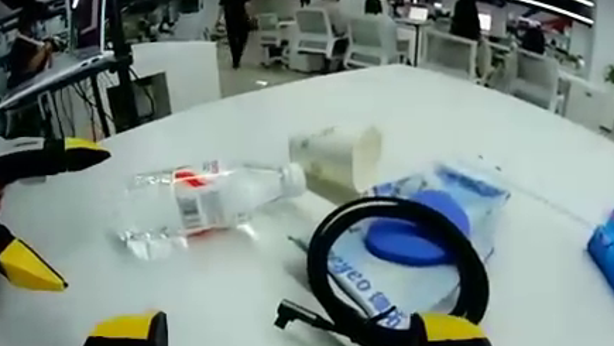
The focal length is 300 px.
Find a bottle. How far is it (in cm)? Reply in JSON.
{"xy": [185, 199], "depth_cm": 23.1}
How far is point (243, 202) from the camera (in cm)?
25.4
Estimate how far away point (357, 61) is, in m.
3.042
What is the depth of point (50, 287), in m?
0.129
